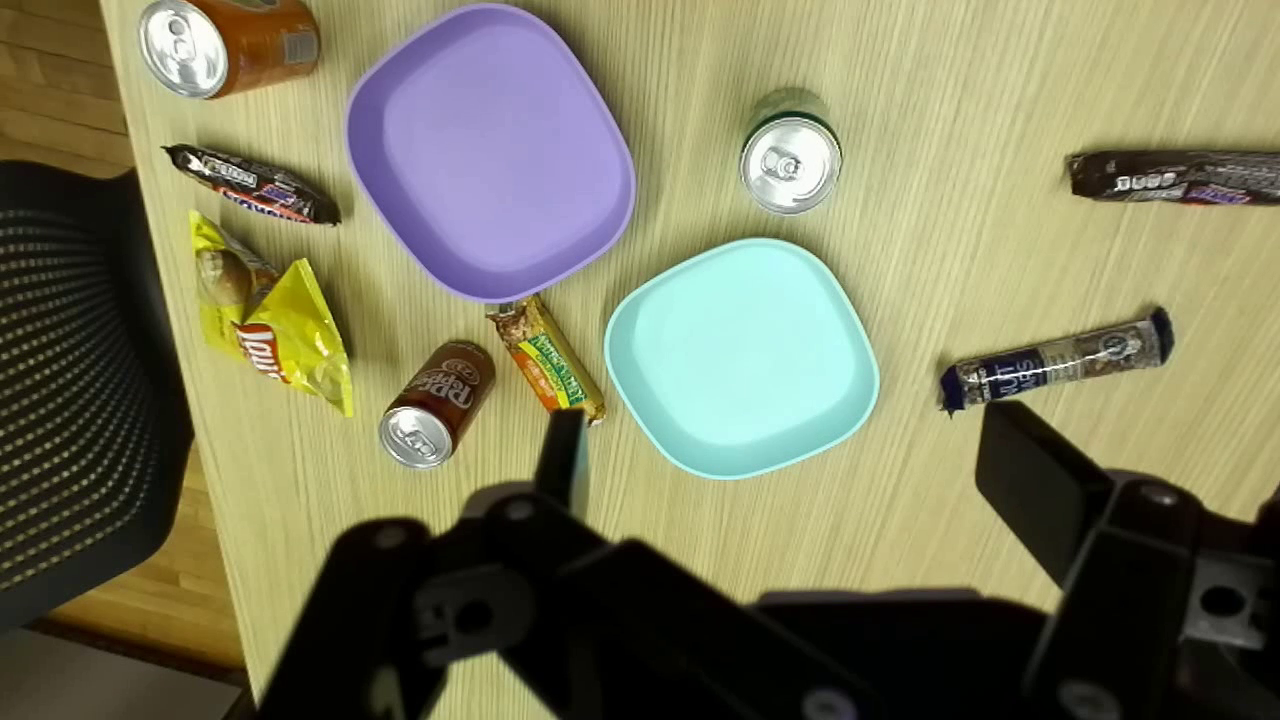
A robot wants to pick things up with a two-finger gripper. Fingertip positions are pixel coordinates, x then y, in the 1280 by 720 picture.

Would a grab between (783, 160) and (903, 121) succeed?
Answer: No

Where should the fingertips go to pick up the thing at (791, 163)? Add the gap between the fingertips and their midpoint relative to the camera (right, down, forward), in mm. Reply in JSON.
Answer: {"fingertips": [[723, 172], [853, 136]], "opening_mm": 76, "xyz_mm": [82, -115, 428]}

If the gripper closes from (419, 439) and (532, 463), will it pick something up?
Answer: No

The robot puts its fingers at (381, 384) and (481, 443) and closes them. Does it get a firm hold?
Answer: Yes

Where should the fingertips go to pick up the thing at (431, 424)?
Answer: [[387, 385], [475, 444]]

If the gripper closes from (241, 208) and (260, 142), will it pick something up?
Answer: Yes

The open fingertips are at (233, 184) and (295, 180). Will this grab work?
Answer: No

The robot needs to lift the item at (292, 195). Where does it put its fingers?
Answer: [[274, 222], [294, 157]]

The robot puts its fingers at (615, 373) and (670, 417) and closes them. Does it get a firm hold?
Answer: No

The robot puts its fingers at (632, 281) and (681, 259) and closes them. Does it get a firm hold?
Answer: No

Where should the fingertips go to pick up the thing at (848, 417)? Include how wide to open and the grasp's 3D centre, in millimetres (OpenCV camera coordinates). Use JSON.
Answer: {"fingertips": [[612, 408], [674, 382]], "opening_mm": 58, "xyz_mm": [-3, 36, 592]}

